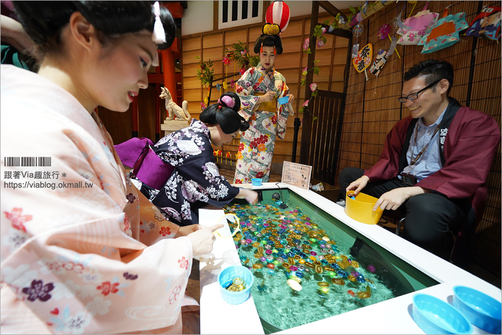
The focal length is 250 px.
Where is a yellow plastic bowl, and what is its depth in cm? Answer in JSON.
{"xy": [362, 208], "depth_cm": 82.2}
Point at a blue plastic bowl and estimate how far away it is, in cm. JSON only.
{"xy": [230, 277], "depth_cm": 58.5}
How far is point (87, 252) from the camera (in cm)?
42.6
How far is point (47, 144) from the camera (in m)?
0.41
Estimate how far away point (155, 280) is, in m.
0.47
